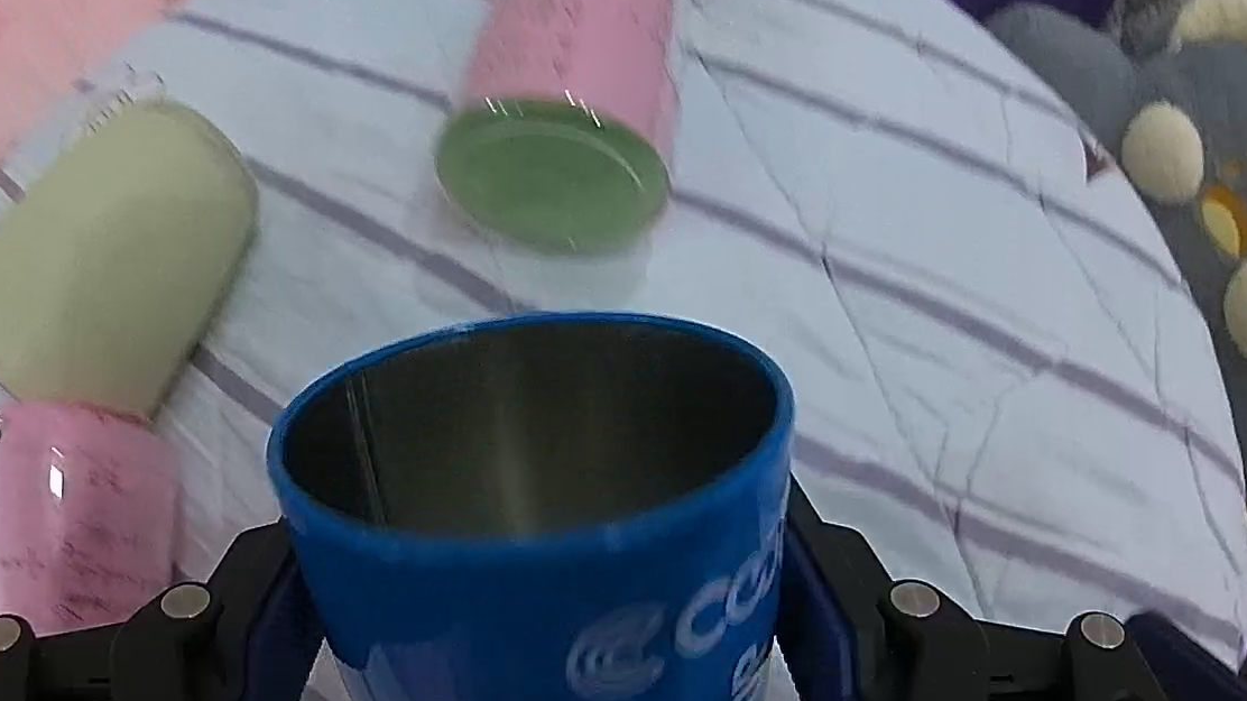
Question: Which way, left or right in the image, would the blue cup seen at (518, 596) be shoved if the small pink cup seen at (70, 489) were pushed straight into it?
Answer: Right

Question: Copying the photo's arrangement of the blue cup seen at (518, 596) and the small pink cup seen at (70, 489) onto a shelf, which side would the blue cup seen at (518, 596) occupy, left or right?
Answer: Right

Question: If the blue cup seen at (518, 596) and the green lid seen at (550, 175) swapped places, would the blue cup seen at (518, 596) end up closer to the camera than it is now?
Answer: No

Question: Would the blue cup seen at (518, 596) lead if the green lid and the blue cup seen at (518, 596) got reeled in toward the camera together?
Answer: Yes

